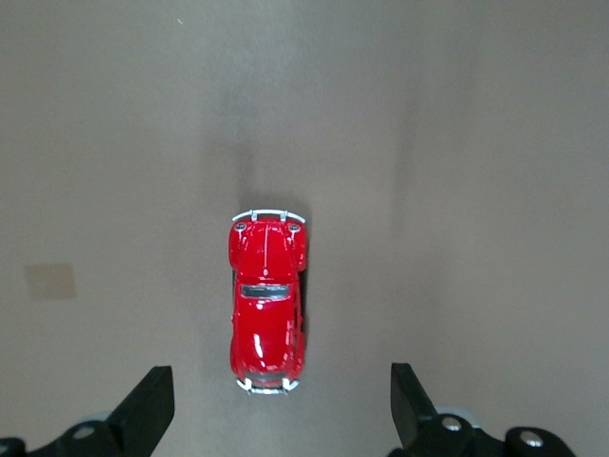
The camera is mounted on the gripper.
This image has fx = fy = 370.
Prompt: longest dimension the toy located at (267,238)
No need to be exact.
Response: 116mm

Prompt: Edge to edge, how wide is the toy located at (267,238)? No need to be exact.
Response: 38mm

